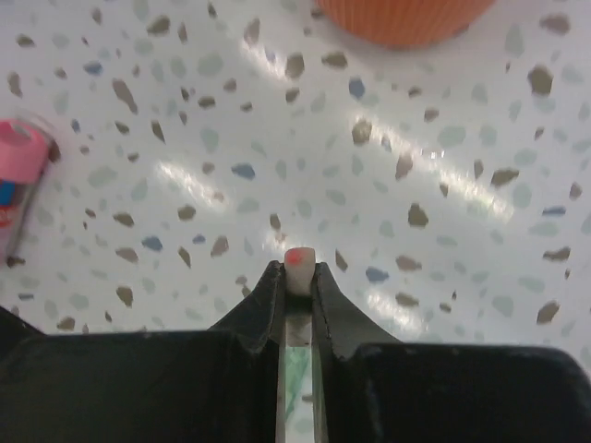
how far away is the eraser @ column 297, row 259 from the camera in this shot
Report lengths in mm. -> Roughly 134 millimeters.
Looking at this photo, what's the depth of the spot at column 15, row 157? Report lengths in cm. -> Roughly 27.8 centimeters.
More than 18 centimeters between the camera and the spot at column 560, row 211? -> Yes.
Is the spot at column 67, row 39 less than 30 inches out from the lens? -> Yes.
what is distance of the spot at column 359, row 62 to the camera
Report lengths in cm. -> Roughly 27.6 centimeters.
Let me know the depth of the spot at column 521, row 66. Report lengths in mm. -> Roughly 263 millimeters.
